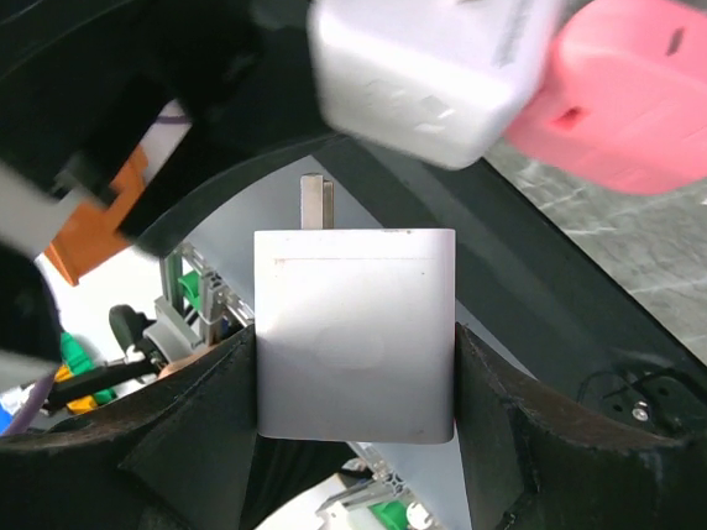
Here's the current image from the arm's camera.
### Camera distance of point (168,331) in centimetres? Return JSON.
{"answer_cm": 100.0}

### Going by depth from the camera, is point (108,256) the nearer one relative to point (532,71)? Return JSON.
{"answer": false}

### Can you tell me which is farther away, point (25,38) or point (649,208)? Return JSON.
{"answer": "point (649,208)"}

